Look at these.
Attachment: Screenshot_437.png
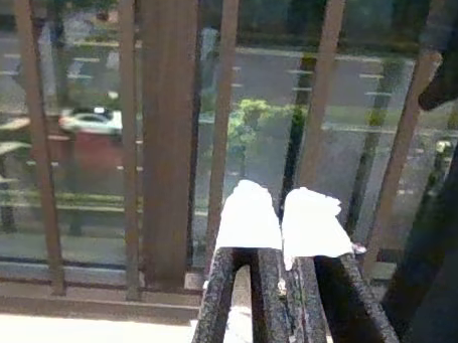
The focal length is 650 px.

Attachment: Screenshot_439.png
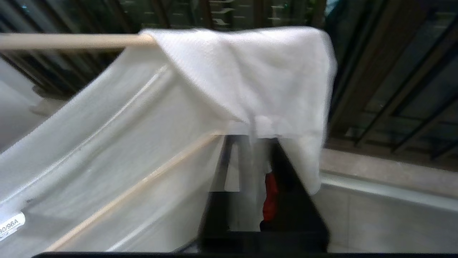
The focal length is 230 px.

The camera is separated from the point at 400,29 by 19.2 in.
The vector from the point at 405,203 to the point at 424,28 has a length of 34.7 in.
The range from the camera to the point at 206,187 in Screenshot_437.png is 40.9 in.
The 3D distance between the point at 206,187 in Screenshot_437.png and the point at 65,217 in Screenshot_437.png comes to 9.7 in.
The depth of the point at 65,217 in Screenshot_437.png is 42.8 in.
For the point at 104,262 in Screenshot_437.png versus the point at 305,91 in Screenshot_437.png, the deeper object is the point at 104,262 in Screenshot_437.png.
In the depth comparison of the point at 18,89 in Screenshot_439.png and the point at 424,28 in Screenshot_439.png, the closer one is the point at 424,28 in Screenshot_439.png.
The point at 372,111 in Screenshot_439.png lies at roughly 29.3 in from the camera.
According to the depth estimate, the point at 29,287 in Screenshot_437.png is 45.4 in from the camera.
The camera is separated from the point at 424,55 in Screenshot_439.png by 20.7 in.
